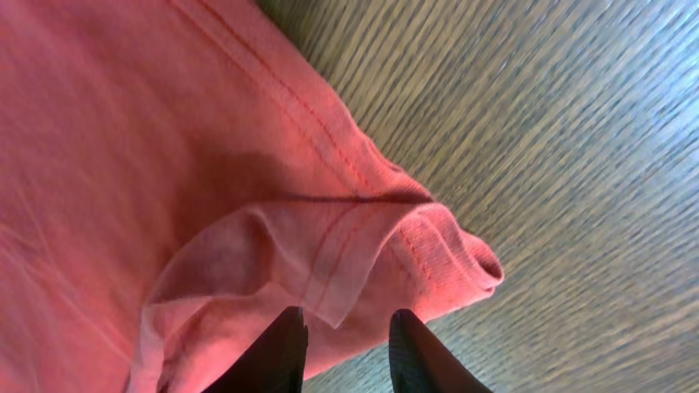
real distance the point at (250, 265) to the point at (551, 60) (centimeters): 10
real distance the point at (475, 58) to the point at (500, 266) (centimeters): 6
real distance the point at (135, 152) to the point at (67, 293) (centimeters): 10
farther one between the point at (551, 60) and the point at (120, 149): point at (120, 149)
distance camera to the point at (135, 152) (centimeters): 12
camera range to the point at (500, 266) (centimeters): 10
